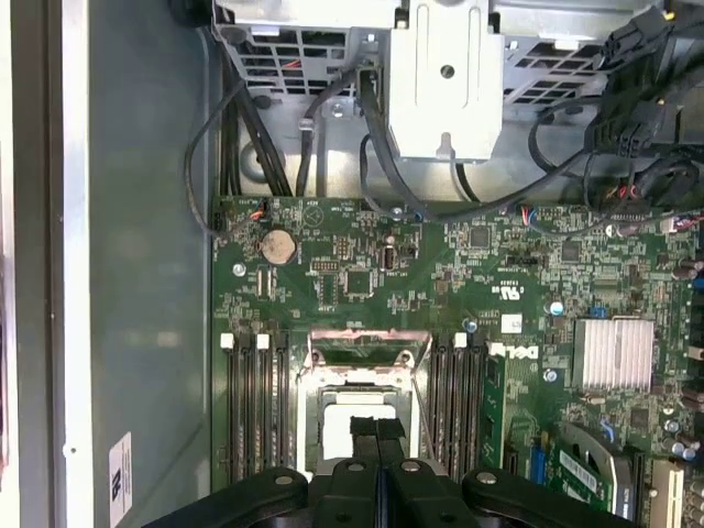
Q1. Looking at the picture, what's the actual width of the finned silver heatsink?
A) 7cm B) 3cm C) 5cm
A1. C) 5cm

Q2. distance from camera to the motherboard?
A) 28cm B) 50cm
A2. A) 28cm

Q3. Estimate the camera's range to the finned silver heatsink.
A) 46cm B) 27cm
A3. B) 27cm

